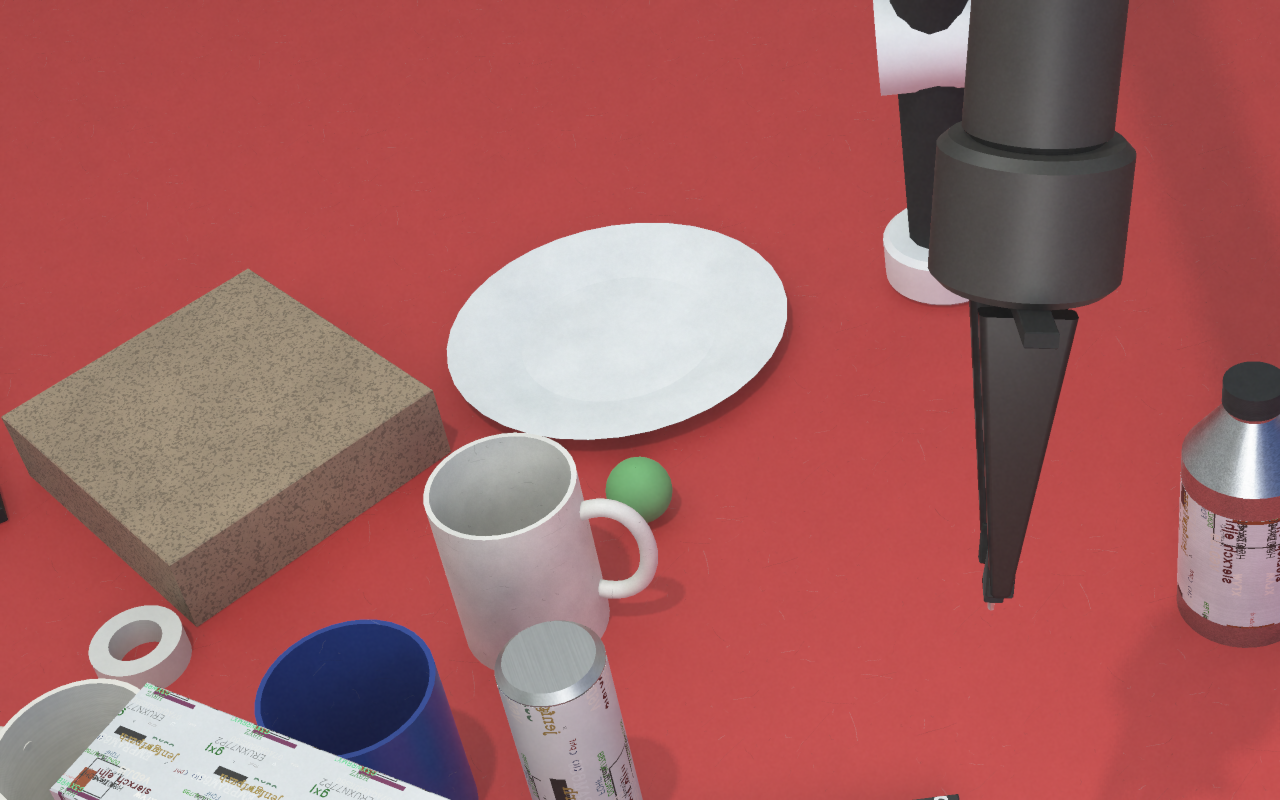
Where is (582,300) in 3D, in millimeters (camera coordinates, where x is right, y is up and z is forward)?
(-40, 68, 1319)

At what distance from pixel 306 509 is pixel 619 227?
0.333 m

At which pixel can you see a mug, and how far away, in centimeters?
(530, 557), 101.1 centimeters

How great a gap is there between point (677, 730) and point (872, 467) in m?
0.223

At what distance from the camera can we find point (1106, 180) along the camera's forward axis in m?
0.647

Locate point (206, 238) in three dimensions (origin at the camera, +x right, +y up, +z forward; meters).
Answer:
(-0.330, 0.123, 1.461)

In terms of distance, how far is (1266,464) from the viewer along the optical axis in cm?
93.2

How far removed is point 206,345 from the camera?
126.3 centimetres

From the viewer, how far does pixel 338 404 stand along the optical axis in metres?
1.193

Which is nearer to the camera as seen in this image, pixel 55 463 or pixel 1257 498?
pixel 1257 498

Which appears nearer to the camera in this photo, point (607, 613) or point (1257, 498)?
point (1257, 498)

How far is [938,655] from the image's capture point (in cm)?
103.2

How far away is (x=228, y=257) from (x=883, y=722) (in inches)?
26.51

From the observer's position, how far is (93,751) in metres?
0.763

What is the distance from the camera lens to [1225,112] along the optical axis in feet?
4.516

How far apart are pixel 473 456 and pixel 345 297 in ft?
1.140

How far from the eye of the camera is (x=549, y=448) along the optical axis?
1054 mm

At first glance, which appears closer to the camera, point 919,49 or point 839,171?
point 919,49
